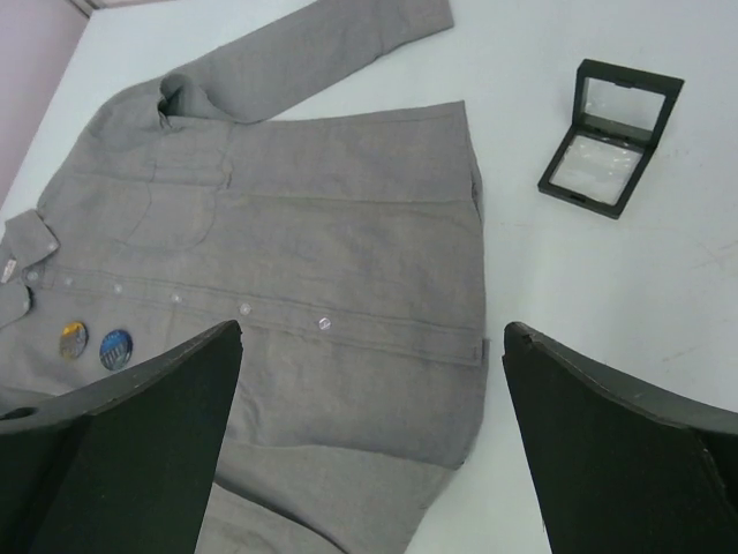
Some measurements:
Which is farther from the spot the photo was taken from, the point at column 351, row 57 or the black-framed case? Tell me briefly. Not visible? Then just say skip.
The point at column 351, row 57, by depth.
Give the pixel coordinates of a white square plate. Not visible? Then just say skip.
skip
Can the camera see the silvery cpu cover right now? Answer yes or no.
no
What's the depth of the point at column 266, row 195 in this frame? Tell me briefly.
About 472mm from the camera.
Measure the point at column 258, row 492 to the point at column 319, row 47, straight line. Tell me briefly.
Just about 468mm.
